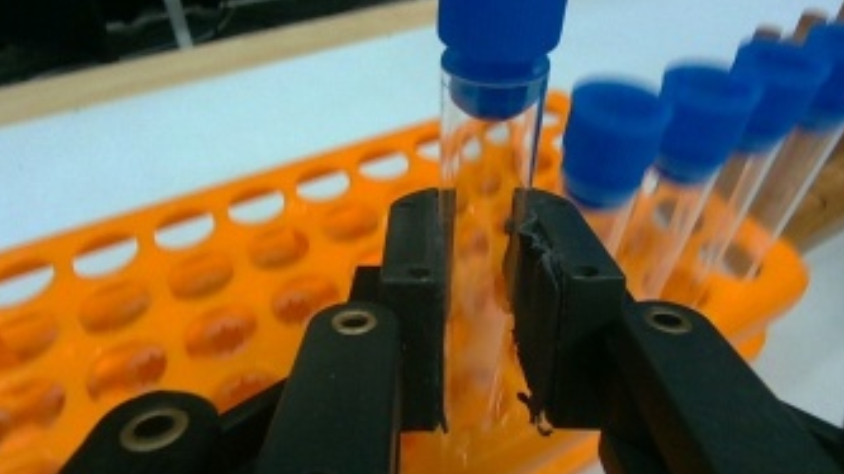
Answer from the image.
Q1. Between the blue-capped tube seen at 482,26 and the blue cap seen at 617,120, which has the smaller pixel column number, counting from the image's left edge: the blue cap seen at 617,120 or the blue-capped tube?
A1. the blue-capped tube

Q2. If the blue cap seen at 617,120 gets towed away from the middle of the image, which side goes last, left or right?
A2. left

